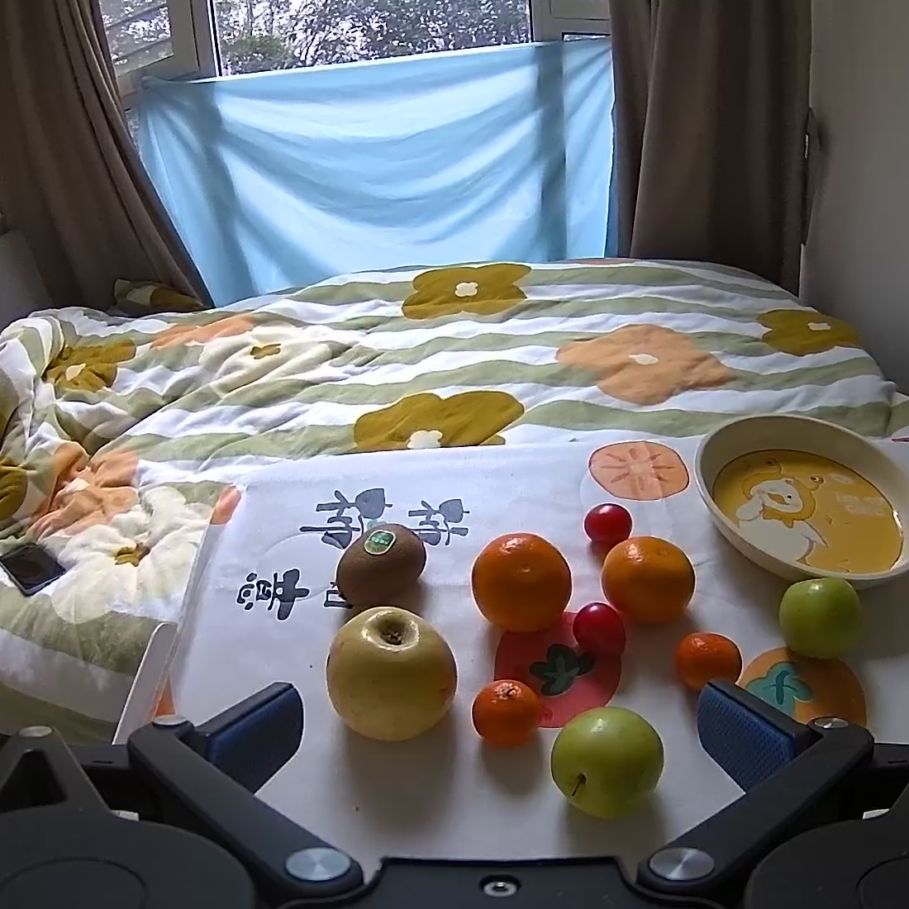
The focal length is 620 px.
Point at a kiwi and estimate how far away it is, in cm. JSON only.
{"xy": [384, 561], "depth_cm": 39.5}
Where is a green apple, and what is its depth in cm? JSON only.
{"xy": [609, 752], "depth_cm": 27.4}
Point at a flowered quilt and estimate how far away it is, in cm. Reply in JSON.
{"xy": [99, 438], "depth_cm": 96.2}
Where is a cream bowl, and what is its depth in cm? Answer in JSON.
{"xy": [738, 438], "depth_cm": 49.1}
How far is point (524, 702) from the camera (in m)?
0.32
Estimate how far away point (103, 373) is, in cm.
105.1
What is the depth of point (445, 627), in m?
0.40
